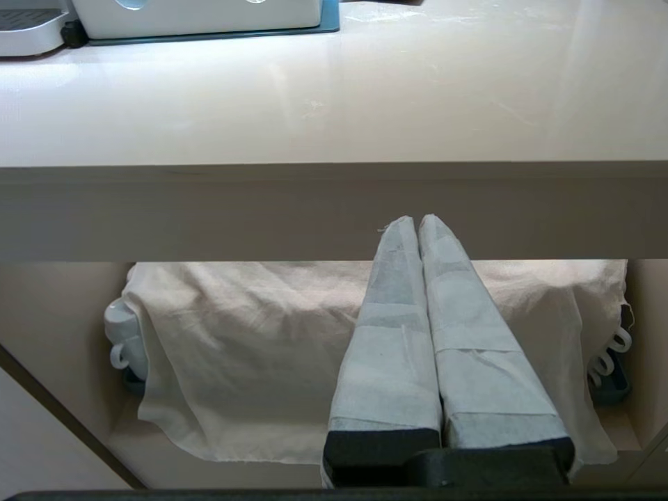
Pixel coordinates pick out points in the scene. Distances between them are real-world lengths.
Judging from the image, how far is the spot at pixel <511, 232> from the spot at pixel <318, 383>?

roughly 42 centimeters

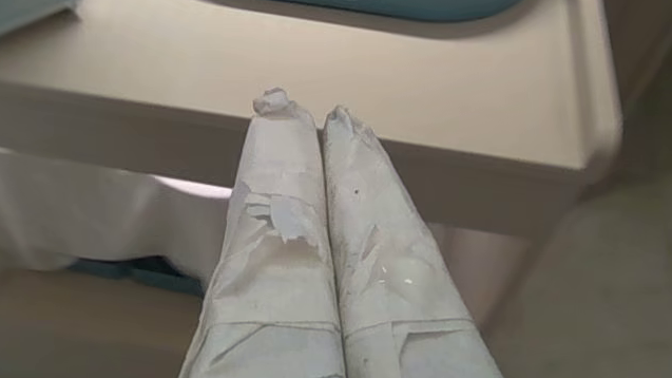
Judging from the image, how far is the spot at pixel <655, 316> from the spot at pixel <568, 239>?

roughly 22 centimeters

